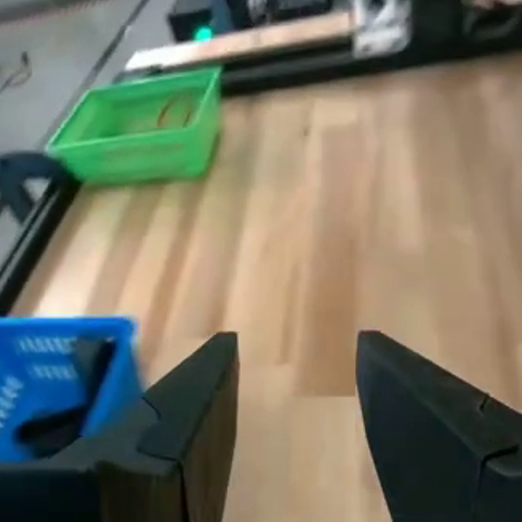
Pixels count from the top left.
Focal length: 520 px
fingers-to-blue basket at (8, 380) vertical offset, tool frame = Down by 0.127 m.
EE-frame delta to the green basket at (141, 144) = Left by 0.114 m, up by 0.000 m and forward by 0.374 m.
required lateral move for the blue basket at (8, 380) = Left.
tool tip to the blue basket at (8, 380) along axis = 0.192 m.
